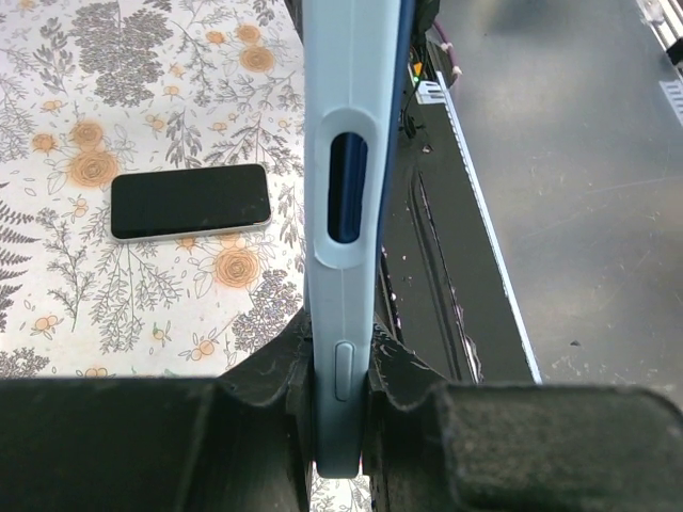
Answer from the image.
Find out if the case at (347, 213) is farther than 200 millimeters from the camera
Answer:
no
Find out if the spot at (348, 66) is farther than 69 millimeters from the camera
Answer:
no
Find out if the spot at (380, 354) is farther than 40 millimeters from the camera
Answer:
yes
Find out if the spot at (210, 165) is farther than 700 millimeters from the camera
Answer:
no
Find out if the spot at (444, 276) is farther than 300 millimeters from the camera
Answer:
yes
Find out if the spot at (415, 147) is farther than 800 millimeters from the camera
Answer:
no
